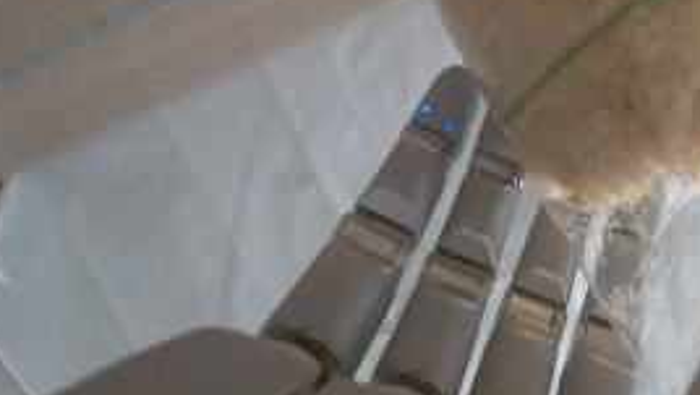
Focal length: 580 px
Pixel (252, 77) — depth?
around 58.9 cm
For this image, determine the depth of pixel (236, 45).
around 47.3 cm
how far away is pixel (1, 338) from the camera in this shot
around 71.2 cm
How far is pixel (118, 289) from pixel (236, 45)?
around 30.7 cm
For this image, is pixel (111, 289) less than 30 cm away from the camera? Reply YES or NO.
NO
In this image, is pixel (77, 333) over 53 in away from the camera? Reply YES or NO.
NO
